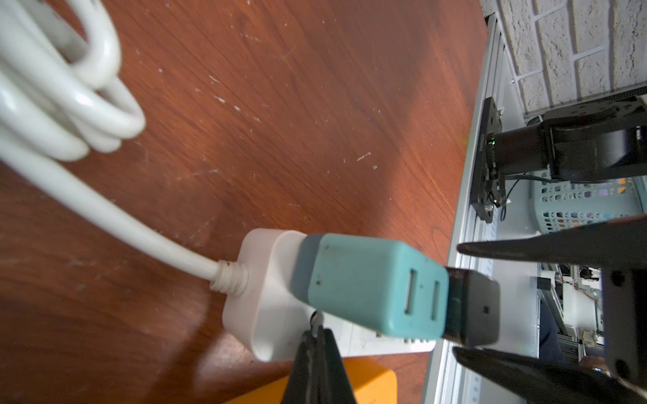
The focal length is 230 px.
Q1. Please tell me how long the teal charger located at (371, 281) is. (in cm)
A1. 5.8

